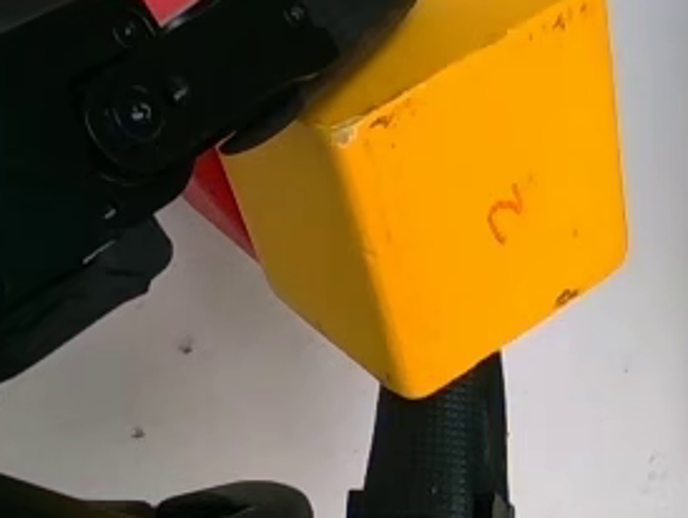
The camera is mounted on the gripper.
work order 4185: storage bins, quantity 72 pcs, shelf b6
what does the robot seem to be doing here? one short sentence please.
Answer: it seems to be gripping or handling a yellow container.
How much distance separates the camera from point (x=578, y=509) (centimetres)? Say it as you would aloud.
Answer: Thirty-seven centimetres.
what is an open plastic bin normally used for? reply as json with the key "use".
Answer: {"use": "holding or sorting small items"}
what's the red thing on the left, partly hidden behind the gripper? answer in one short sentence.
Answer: it's a red object that's mostly blocked from view, so only bits of its smooth surface show.
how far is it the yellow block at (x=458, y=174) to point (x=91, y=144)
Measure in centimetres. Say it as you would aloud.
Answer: Six centimetres.
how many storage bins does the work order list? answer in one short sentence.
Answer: the work order lists 72 pcs of storage bins.
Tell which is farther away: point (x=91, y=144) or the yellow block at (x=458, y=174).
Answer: The yellow block at (x=458, y=174).
